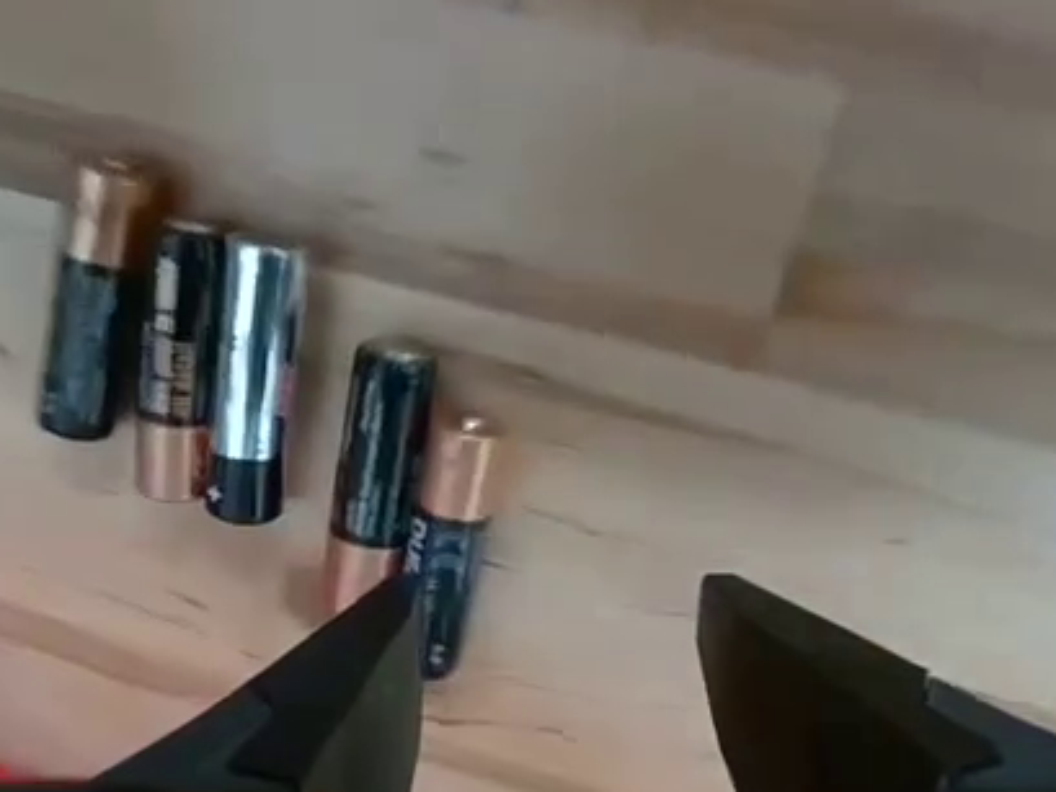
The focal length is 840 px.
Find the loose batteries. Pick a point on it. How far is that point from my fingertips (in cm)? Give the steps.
Where the fingertips would meet: pixel (579, 608), depth ≈ 10.9 cm
Loose batteries: pixel (254, 416), depth ≈ 14.2 cm
Forward = object depth - fingertip depth = 14.2 - 10.9 = 3.3 cm
Right of the fingertips ≈ -5.2 cm
Down from the fingertips ≈ -2.7 cm
Total distance = √(forward² + right² + down²) = √(3.3² + (-5.2)² + (-2.7)²) = 6.7 cm
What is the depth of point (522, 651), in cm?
16.0
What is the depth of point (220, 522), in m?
0.164
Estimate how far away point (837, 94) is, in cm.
12.0
